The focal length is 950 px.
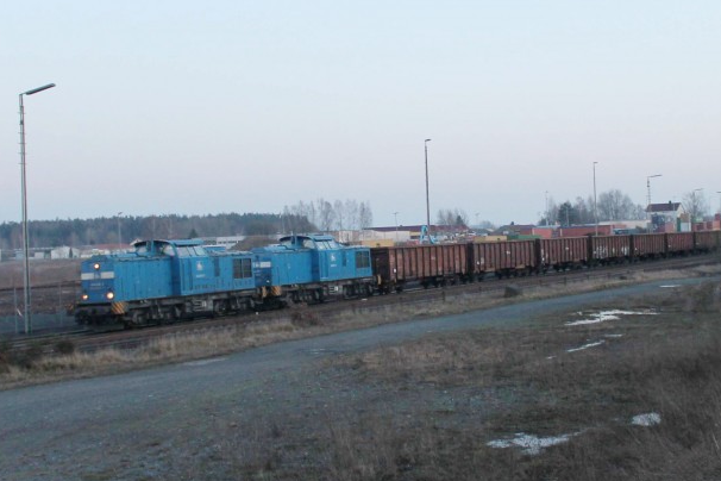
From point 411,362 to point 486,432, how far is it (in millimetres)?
8561

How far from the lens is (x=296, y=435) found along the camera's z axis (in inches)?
542

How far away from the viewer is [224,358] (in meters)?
25.7

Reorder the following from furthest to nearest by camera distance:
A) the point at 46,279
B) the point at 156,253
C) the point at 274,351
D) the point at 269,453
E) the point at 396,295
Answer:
1. the point at 46,279
2. the point at 396,295
3. the point at 156,253
4. the point at 274,351
5. the point at 269,453

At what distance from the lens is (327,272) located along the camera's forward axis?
46519mm

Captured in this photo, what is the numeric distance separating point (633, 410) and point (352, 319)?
22475 millimetres

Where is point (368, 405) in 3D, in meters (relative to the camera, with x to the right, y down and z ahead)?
(0.15, 2.79, 16.19)

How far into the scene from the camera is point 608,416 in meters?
13.6

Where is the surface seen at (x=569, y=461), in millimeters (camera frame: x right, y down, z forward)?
(2270, 2397, 10208)

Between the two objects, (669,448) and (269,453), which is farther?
(269,453)

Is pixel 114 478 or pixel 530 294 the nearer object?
pixel 114 478

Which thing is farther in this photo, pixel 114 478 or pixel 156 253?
pixel 156 253

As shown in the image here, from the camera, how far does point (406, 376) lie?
19512 mm

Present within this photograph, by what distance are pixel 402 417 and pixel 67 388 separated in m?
9.48

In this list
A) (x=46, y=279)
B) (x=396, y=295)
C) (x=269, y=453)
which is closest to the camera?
(x=269, y=453)

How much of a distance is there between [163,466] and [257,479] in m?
1.62

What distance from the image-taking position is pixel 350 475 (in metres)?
10.6

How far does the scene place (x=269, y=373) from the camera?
70.8ft

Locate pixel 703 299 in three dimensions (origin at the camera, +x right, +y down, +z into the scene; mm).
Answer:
(12764, 2207, 34440)

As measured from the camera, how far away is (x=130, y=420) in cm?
1586

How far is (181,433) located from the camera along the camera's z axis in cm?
1434

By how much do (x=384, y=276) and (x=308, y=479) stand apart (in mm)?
40323

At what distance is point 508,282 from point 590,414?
38876 mm
